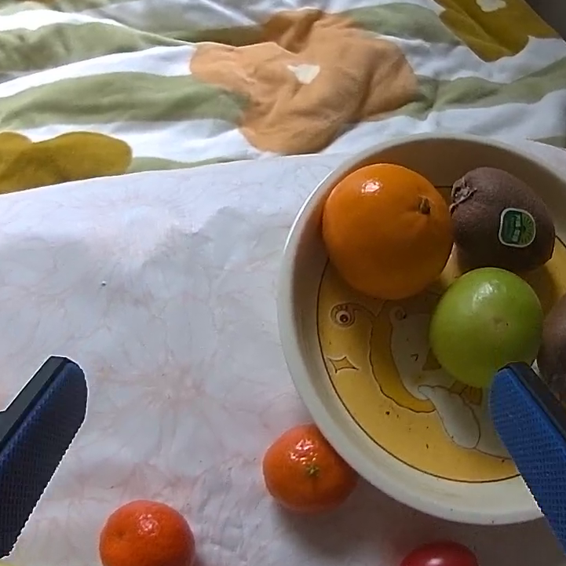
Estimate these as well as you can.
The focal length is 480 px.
To swap the kiwi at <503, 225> and the big orange at <385, 218>, which way should someone at the camera slide the kiwi, left or right? left
In a left-right flipped copy of this picture, which side would the big orange at <385, 218> be on relative to the kiwi, left or right? right
